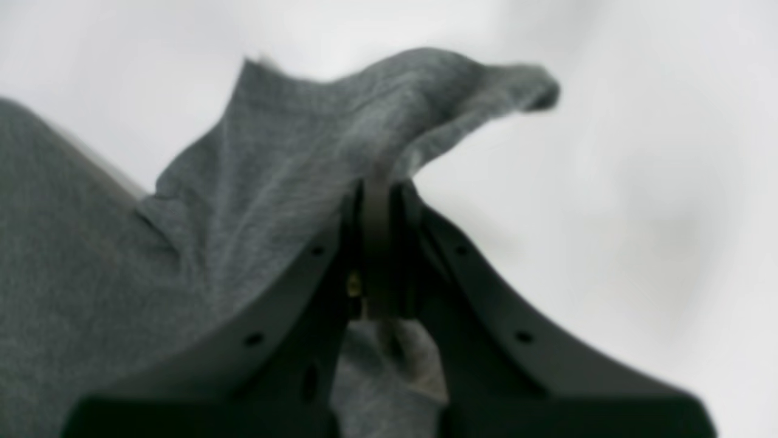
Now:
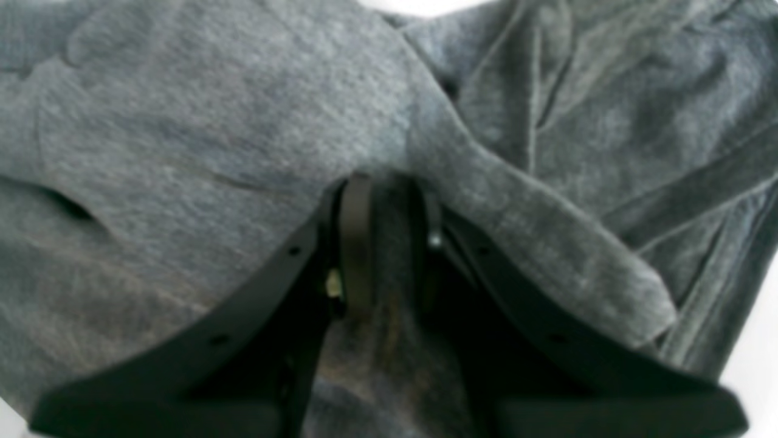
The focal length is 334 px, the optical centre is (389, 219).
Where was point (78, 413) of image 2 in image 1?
on the gripper
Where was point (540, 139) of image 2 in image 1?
out of view
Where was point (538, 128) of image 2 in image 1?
out of view
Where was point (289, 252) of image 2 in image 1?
on the gripper
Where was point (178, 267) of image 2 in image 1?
out of view
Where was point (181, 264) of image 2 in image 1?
out of view
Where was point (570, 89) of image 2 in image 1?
out of view
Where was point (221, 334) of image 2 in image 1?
on the gripper
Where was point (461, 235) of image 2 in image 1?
on the gripper
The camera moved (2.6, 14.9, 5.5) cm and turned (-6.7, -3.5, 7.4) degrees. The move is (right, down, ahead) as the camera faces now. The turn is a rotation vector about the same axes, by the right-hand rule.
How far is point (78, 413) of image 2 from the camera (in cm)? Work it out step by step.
In image 1: it moves with the camera, so can't triangulate
Depth by eye ≈ 4.0 cm
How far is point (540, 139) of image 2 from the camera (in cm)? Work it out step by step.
In image 1: out of view, so can't triangulate
Depth by eye ≈ 10.1 cm
